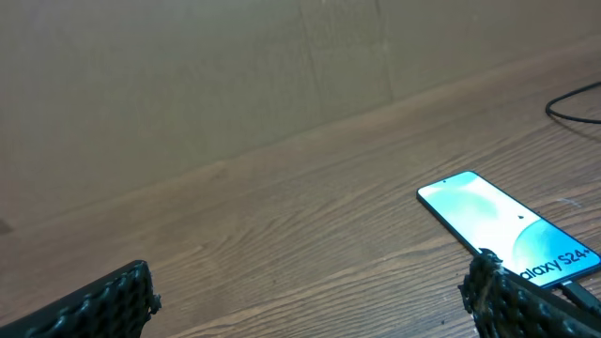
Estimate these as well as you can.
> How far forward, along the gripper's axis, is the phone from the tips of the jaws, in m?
0.173 m
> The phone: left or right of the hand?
Right
